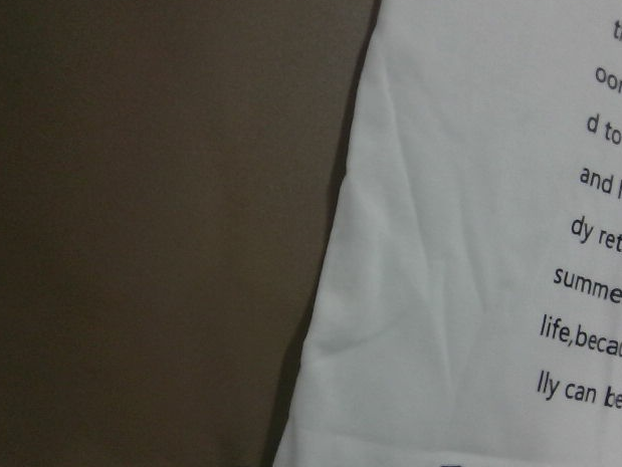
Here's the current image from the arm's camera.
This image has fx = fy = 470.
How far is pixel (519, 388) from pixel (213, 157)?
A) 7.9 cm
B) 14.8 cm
B) 14.8 cm
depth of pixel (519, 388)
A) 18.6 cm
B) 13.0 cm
A) 18.6 cm
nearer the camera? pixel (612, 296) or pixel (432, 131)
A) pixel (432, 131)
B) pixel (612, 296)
A) pixel (432, 131)
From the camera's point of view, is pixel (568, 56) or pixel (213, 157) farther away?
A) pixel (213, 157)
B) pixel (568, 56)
B) pixel (568, 56)
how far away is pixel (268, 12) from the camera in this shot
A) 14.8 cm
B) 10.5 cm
A) 14.8 cm
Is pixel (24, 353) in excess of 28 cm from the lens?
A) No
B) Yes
A) No
